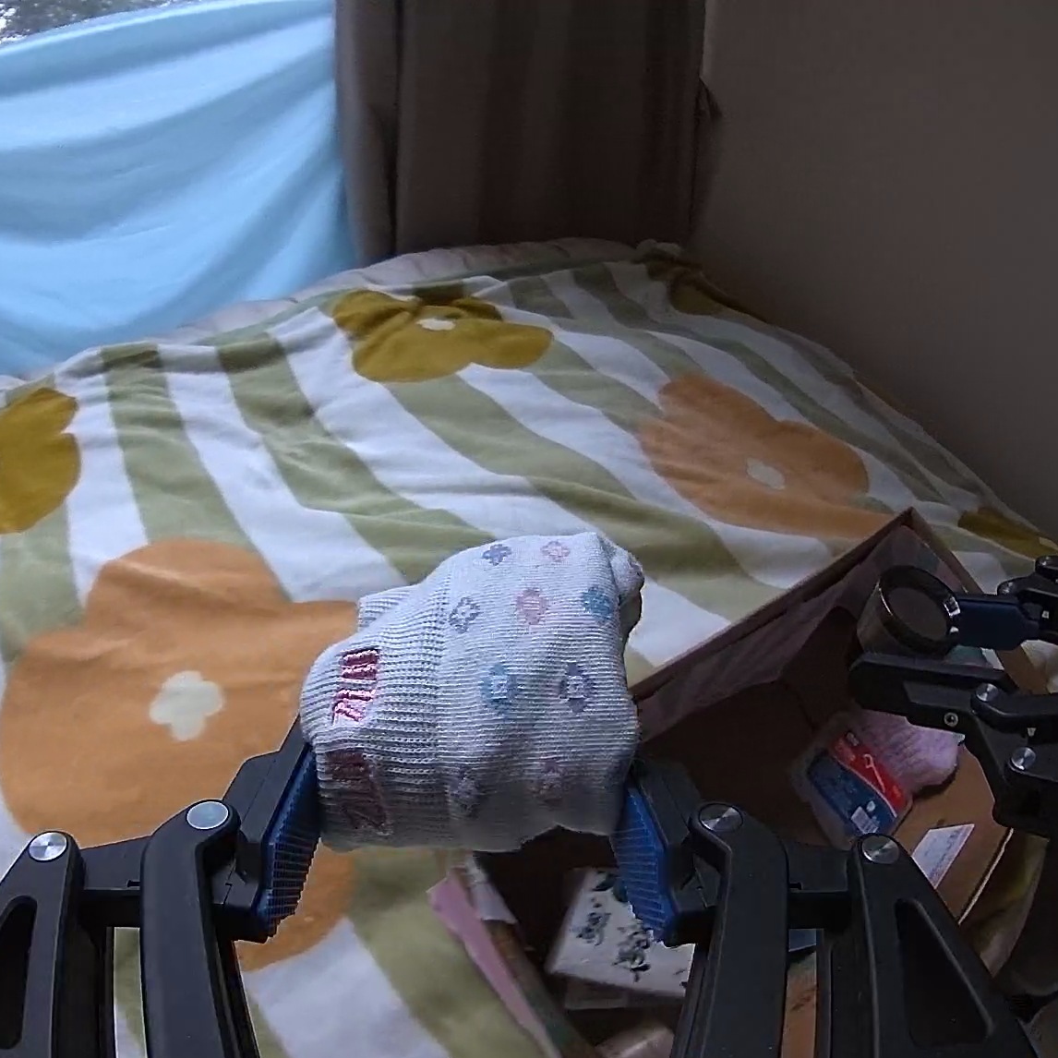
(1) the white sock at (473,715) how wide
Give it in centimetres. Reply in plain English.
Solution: For the white sock at (473,715), the width is 5.8 centimetres.
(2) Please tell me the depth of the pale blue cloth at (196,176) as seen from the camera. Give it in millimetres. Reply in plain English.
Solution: The z-distance from the camera to the pale blue cloth at (196,176) is 720 millimetres.
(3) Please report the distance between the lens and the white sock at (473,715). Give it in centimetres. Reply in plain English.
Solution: Measured from the camera, the white sock at (473,715) is 8.9 centimetres away.
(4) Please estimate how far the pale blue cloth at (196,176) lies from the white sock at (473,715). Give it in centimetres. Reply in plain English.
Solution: A string stretched from the pale blue cloth at (196,176) to the white sock at (473,715) would measure 103.9 centimetres.
